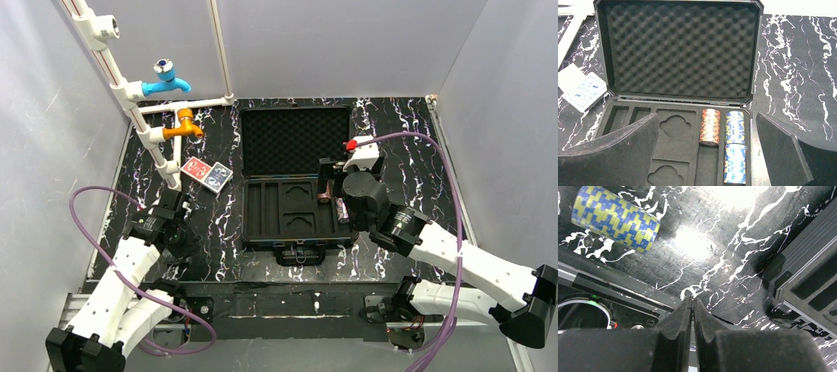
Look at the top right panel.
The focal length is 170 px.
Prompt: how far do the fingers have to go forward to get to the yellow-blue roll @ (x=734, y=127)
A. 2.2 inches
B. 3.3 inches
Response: B

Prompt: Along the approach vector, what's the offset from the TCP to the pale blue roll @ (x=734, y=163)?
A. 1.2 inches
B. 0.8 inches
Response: B

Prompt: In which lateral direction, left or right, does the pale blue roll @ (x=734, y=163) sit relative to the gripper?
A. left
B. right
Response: B

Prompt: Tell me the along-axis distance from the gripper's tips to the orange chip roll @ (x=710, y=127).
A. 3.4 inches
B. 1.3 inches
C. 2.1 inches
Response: A

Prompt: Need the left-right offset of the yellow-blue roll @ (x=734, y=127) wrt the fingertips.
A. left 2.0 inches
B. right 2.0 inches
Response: B

